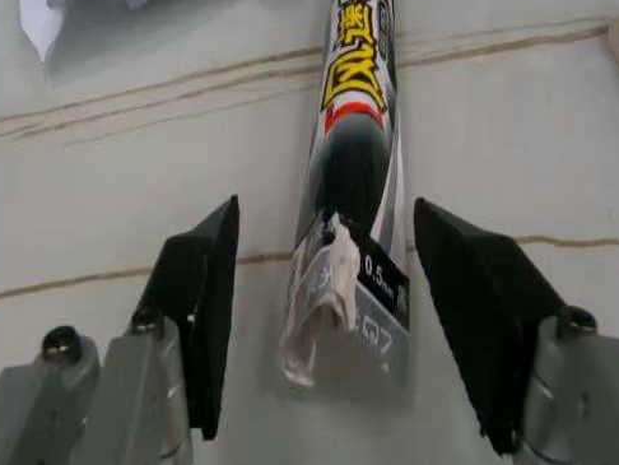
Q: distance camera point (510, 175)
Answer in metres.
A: From the lens, point (510, 175) is about 0.154 m away.
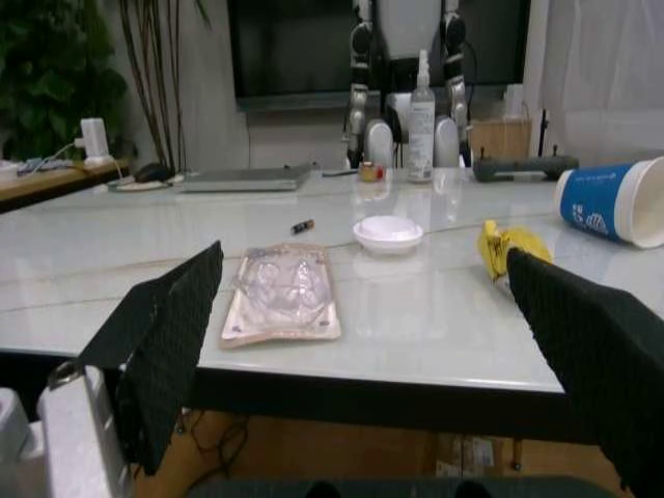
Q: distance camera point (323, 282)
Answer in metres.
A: From the lens, point (323, 282) is about 0.359 m away.
